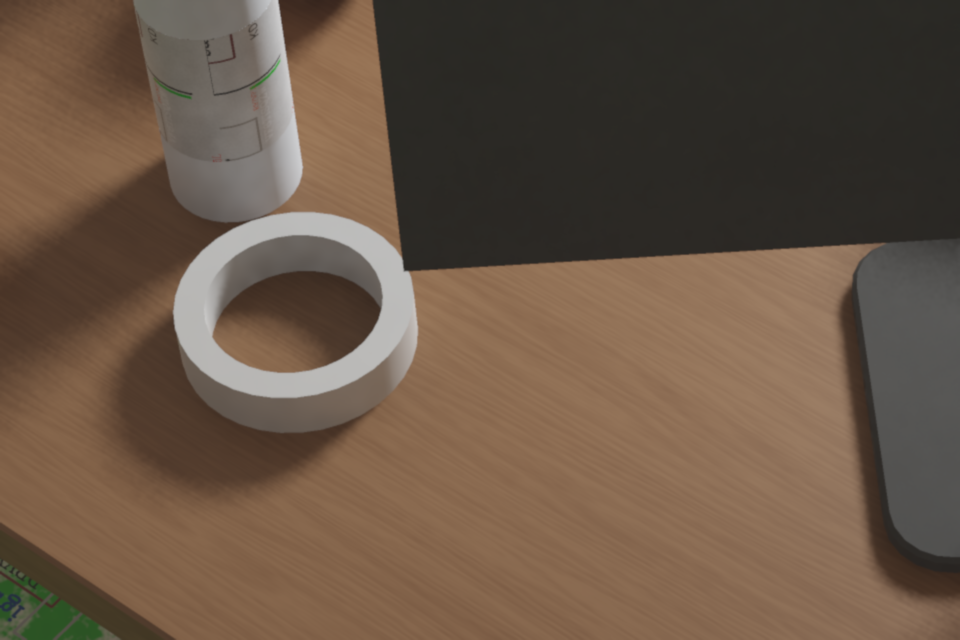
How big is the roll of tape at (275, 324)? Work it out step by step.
Real size: about 10.0 cm
Opposite edges: (178, 339), (414, 305)
Size in pixels = sqrt((414 - 178)^2 + (339 - 305)^2) = 238 px
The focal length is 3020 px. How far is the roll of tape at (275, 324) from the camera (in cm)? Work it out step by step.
Depth = focal length * real size / size in pixels = 3020 * 10.0 / 238 = 126.9 cm
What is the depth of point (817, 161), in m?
1.129
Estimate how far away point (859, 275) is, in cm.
128.8
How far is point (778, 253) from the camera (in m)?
1.312
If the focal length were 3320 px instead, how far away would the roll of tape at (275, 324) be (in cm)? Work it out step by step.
Depth = focal length * real size / size in pixels = 3320 * 10.0 / 238 = 139.5 cm
